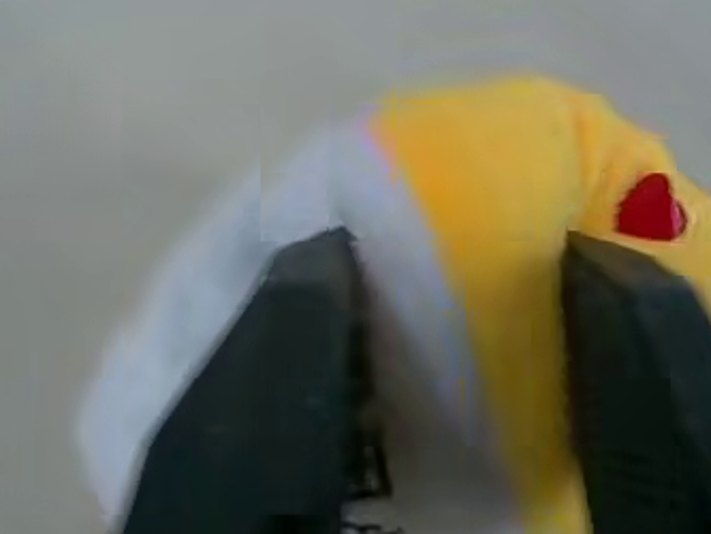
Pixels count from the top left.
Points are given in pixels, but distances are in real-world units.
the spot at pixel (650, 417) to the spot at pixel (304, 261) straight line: 3.5 cm.
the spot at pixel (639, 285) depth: 7.6 cm.
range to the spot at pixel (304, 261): 8.4 cm.
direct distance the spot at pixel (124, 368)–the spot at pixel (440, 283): 4.2 cm.
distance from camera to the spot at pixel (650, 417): 6.9 cm.
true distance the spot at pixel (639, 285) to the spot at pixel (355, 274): 2.9 cm.
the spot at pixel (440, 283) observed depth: 8.6 cm.
